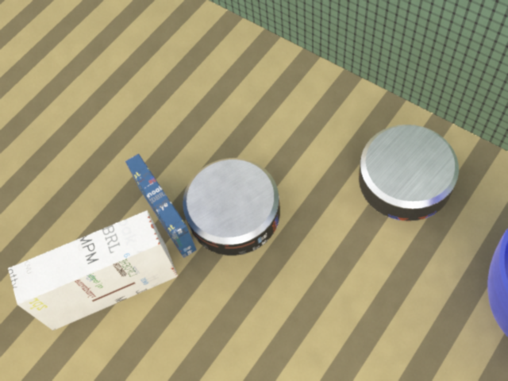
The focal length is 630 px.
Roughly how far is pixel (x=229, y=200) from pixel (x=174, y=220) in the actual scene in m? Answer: 0.055
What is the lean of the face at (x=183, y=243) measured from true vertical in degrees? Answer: 0
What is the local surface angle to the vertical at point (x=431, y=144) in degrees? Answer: 90
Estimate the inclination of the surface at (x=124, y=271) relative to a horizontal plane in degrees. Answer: 90
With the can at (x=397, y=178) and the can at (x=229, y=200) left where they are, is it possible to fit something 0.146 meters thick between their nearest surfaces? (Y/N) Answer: N
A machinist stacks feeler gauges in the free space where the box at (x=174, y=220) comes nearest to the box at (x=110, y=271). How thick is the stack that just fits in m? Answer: 0.007
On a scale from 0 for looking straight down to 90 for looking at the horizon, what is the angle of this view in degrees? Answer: 28
